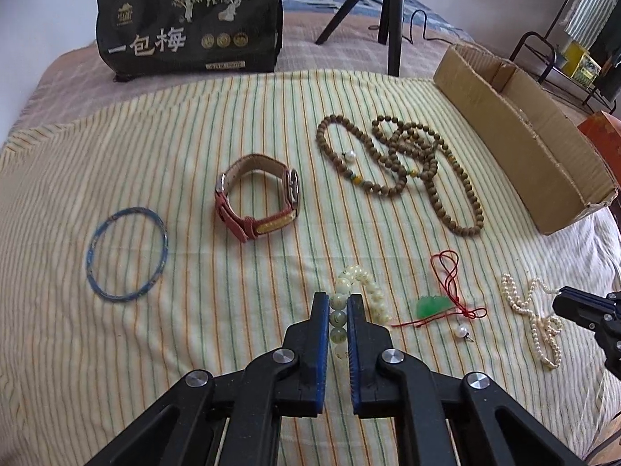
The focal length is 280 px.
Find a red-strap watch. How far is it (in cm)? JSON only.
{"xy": [248, 228], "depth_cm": 16.3}
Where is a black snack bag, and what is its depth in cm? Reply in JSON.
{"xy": [207, 11], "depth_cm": 20.2}
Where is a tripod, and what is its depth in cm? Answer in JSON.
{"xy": [391, 16], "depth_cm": 26.6}
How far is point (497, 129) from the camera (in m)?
0.245
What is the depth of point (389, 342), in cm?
8.8
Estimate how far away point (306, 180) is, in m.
0.205
